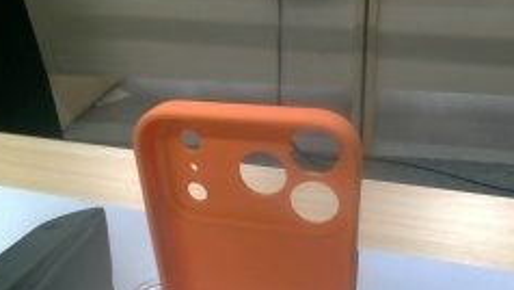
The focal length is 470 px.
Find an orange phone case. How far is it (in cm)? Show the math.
Position in the image: (258, 265)
Edge pixels: (158, 268), (355, 277)
Size in the image = √((355 - 158)² + (277 - 268)²) = 197 px
Real size ≈ 7.5 cm
Depth = focal length · real size / size in the image = 470 · 7.5 / 197 = 17.9 cm
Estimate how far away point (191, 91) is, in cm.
195.8
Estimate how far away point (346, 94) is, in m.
1.481
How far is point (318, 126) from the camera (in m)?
0.140
